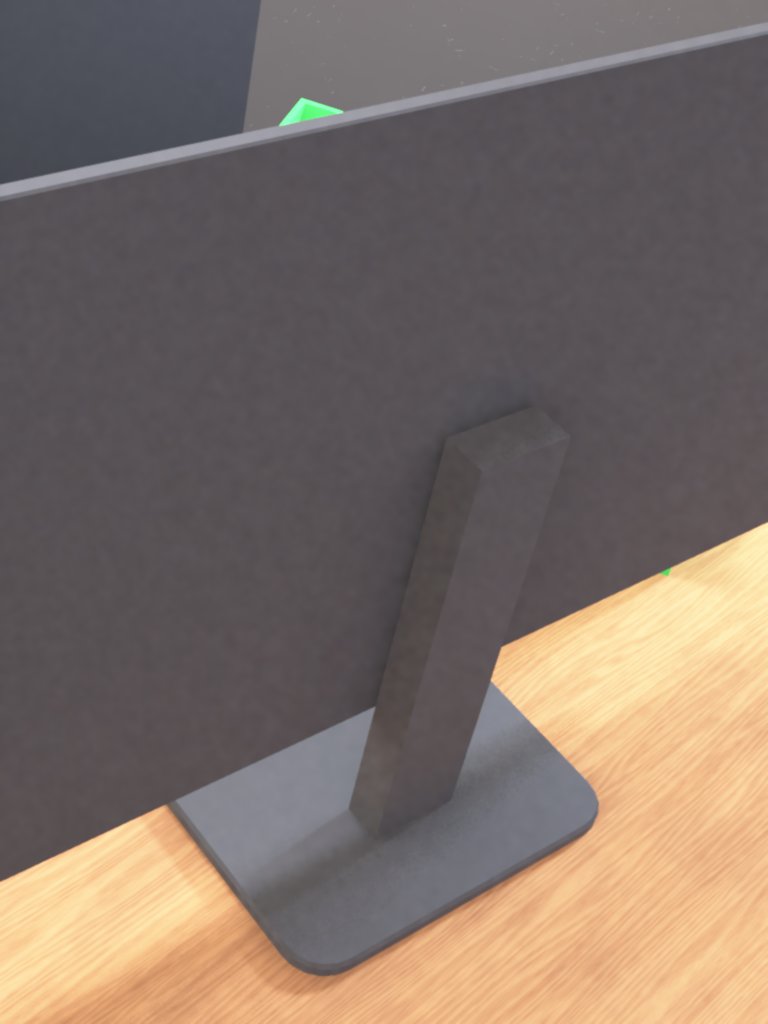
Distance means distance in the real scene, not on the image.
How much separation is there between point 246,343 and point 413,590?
8.63 inches

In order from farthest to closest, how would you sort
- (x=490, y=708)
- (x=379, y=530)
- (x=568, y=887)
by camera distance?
(x=490, y=708)
(x=568, y=887)
(x=379, y=530)

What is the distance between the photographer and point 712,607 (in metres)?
1.111

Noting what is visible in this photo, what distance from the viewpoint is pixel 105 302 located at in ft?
1.828

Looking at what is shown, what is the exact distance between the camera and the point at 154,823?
2.947ft

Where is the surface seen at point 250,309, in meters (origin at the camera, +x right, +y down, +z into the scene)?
(-0.049, -0.074, 0.605)

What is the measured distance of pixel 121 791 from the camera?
0.760 m

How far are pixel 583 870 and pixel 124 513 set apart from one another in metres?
0.414

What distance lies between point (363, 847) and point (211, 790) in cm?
9.0

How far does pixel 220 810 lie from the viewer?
2.954 feet

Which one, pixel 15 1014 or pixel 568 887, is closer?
pixel 15 1014

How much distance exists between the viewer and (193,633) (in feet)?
2.347

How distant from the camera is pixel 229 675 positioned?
2.478 feet

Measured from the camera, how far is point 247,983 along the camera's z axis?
836 millimetres

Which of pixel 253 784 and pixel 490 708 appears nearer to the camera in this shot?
pixel 253 784

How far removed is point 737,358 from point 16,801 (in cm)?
43.3

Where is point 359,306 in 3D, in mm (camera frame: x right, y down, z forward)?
(-10, -80, 644)

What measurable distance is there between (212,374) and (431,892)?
38.3 cm

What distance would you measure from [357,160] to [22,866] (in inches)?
14.25

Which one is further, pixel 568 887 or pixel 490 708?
pixel 490 708

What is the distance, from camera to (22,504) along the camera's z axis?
0.595 metres

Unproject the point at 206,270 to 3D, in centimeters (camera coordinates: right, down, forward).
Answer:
(-6.2, -8.5, 57.8)

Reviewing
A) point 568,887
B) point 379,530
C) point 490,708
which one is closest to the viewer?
point 379,530
